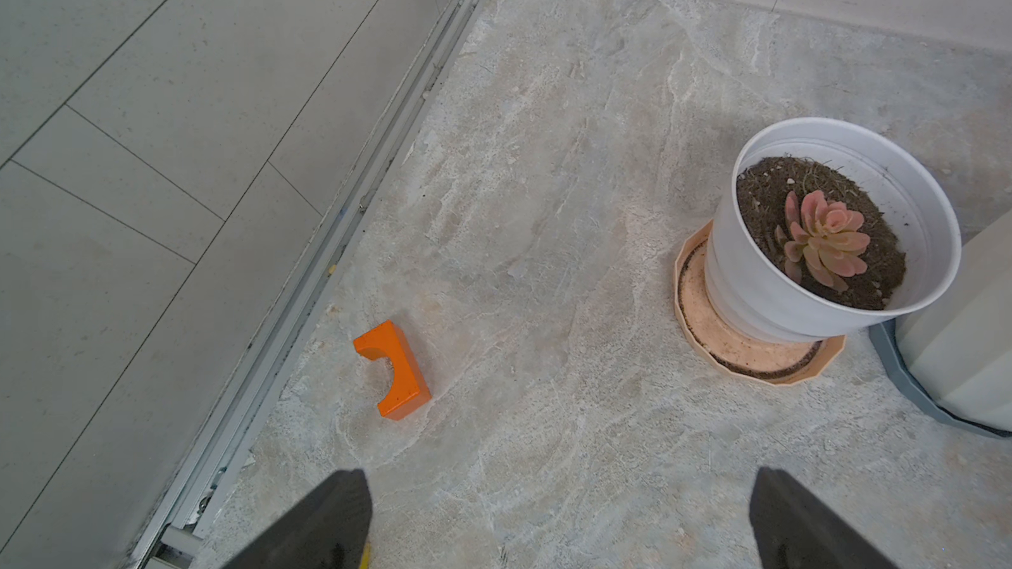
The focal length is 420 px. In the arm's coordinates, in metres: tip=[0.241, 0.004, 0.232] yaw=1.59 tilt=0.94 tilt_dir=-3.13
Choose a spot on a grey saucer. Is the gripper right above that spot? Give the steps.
Grey saucer: at (905, 377)
Spot straight below the gripper: (558, 478)
Gap right in the picture ≈ 0.256 m
Gap up in the picture ≈ 0.061 m
Picture right, in the arm's axes = (cos(yaw), sin(yaw)) = (cos(1.59), sin(1.59)) = (-0.019, 1.000)
Picture up, in the arm's axes = (-sin(yaw), cos(yaw)) = (-1.000, -0.019)
Move = gap right × picture right + gap up × picture up = 0.256 × (-0.019, 1.000) + 0.061 × (-1.000, -0.019) = (-0.066, 0.255) m
Target = tip + move = (0.241, 0.004) + (-0.066, 0.255) = (0.175, 0.259) m
Length of the move = √((-0.066)² + 0.255²) = 0.263 m
Lined up (within 0.02 m)? 0.263 ≥ 0.02, so no
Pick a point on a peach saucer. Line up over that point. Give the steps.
Peach saucer: at (727, 347)
Spot straight below the gripper: (558, 478)
Gap right in the picture ≈ 0.134 m
Gap up in the picture ≈ 0.084 m
Picture right, in the arm's axes = (cos(yaw), sin(yaw)) = (cos(1.59), sin(1.59)) = (-0.019, 1.000)
Picture up, in the arm's axes = (-sin(yaw), cos(yaw)) = (-1.000, -0.019)
Move = gap right × picture right + gap up × picture up = 0.134 × (-0.019, 1.000) + 0.084 × (-1.000, -0.019) = (-0.087, 0.132) m
Target = tip + move = (0.241, 0.004) + (-0.087, 0.132) = (0.154, 0.136) m
Length of the move = √((-0.087)² + 0.132²) = 0.158 m
Lined up already (within 0.02 m)? 0.158 ≥ 0.02, so no
